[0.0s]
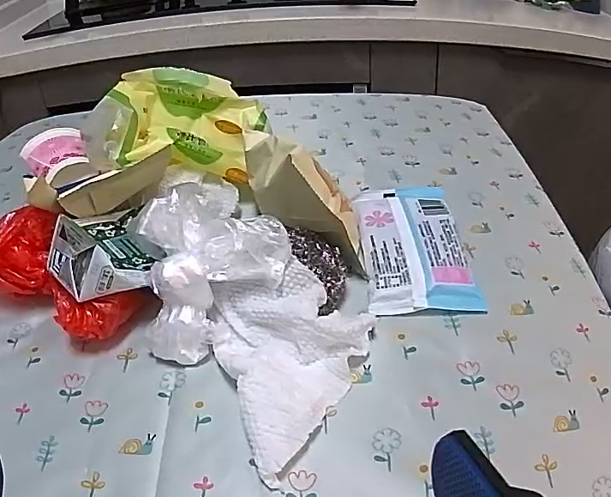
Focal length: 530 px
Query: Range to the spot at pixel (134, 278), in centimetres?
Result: 32.7 cm
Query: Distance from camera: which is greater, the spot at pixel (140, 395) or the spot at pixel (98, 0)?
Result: the spot at pixel (98, 0)
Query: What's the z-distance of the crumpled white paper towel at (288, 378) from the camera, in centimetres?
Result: 29.7 cm
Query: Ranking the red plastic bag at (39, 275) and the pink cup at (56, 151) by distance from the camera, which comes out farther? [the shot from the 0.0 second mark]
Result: the pink cup
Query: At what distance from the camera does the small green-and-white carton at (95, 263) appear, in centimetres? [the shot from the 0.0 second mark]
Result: 31.2 cm
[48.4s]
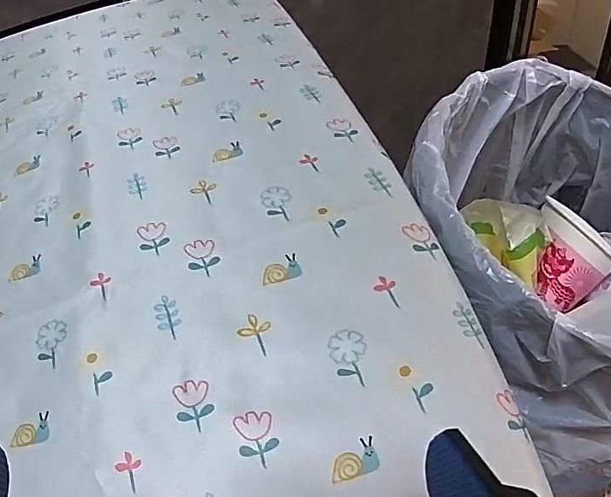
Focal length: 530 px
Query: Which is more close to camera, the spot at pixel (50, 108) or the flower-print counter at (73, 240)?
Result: the flower-print counter at (73, 240)
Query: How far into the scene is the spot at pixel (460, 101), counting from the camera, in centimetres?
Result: 34.4 cm
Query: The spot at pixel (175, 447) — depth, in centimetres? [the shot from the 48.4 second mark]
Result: 19.3 cm
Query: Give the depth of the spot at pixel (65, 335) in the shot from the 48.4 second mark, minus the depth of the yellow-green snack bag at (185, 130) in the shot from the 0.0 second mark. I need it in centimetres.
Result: -22.7 cm
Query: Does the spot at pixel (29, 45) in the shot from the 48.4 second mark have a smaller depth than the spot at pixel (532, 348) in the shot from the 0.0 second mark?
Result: nope
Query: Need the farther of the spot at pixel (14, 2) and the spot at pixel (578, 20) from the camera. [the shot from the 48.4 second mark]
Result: the spot at pixel (578, 20)
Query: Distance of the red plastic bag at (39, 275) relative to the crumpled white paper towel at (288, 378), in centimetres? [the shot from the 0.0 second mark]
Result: 19.7 cm
